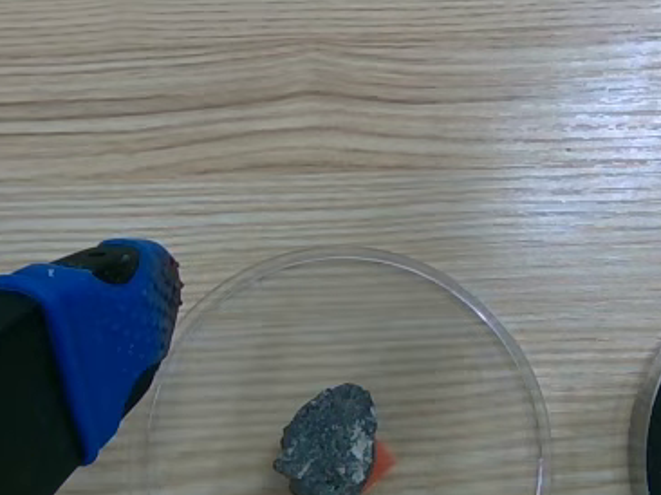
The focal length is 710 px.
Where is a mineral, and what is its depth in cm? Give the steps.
Position in the image: (327, 456)
Edge pixels: (284, 434), (372, 467)
Size in pixels = √((372 − 284)² + (467 − 434)²) = 94 px
Real size ≈ 2.0 cm
Distance = focal length × real size ÷ size in pixels = 710 × 2.0 ÷ 94 = 15.1 cm
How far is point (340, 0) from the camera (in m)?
0.180
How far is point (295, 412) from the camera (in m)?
0.164
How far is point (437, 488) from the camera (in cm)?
16.0
